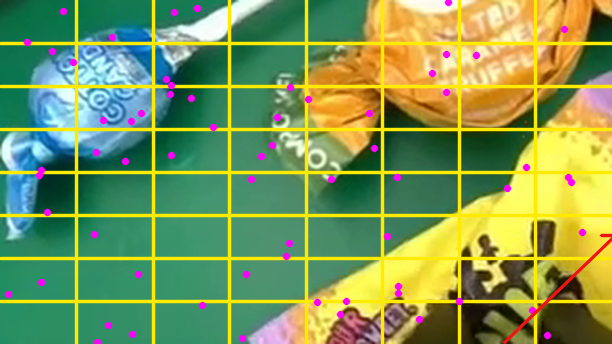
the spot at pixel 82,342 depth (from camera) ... 4.7 inches.
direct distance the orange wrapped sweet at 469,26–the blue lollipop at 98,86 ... 2.3 inches.
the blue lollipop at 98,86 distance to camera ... 4.5 inches.
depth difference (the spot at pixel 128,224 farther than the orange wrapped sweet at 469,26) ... 1.1 inches.
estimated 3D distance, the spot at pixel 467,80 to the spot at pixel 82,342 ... 3.1 inches.
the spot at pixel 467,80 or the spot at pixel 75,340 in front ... The spot at pixel 467,80.
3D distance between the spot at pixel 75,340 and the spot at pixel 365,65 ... 2.7 inches.
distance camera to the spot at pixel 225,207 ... 4.7 inches.
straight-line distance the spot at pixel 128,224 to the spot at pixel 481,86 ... 2.6 inches.
